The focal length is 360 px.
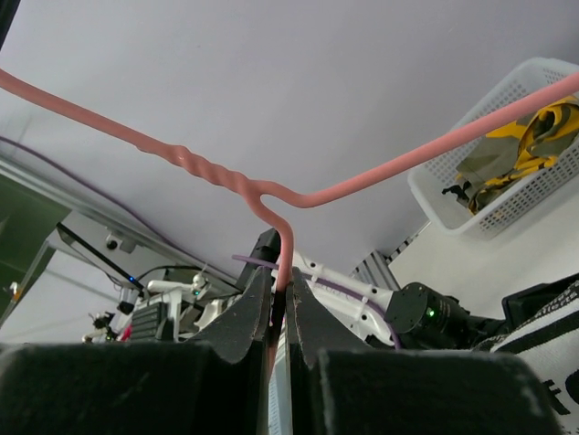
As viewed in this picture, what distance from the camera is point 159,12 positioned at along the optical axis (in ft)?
2.157

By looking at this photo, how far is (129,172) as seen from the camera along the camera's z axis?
0.802m

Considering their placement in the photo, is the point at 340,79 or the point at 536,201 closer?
the point at 536,201

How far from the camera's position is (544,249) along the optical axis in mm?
605

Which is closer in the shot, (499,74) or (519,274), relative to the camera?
(519,274)

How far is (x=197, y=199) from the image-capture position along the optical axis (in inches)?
33.67

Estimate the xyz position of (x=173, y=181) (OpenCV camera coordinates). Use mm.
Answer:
(-267, -83, 825)

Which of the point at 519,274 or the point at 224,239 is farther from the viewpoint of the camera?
the point at 224,239

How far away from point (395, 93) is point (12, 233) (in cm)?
403.1

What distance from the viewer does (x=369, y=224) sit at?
3.100 ft

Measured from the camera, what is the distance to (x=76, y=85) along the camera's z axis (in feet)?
2.307

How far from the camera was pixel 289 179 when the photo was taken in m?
0.856

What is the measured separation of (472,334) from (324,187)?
0.569m

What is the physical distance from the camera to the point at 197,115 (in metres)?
0.759

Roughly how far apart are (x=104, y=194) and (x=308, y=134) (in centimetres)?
48.7

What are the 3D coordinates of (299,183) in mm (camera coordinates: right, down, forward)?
(23, -82, 863)

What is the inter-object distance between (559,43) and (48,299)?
13.928ft

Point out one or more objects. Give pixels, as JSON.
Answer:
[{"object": "wire", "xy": [286, 250]}]
